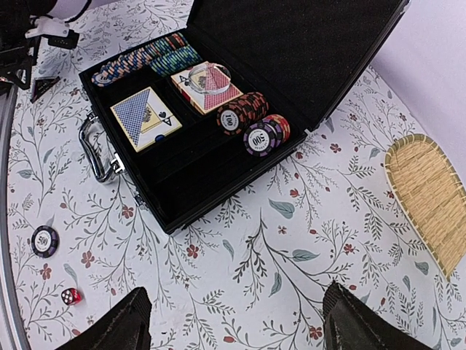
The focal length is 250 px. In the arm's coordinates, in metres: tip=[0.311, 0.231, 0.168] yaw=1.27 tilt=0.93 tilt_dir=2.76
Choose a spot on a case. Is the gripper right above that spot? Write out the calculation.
Case: at (183, 189)
Spot straight below the gripper: (221, 296)
Offset right in the picture ~ -0.043 m
Offset up in the picture ~ 0.110 m
Picture right, in the arm's axes = (cos(yaw), sin(yaw)) = (cos(1.27), sin(1.27)) = (0.296, 0.955)
Picture up, in the arm's axes = (-sin(yaw), cos(yaw)) = (-0.955, 0.296)
Move = offset right * picture right + offset up * picture up = -0.043 * (0.296, 0.955) + 0.110 * (-0.955, 0.296) = (-0.118, -0.009) m
Target = tip + move = (0.311, 0.231) + (-0.118, -0.009) = (0.193, 0.222) m
Length of the move = sqrt((-0.118)**2 + (-0.009)**2) = 0.118 m
Lined up (within 0.02 m)? 0.118 >= 0.02, so no
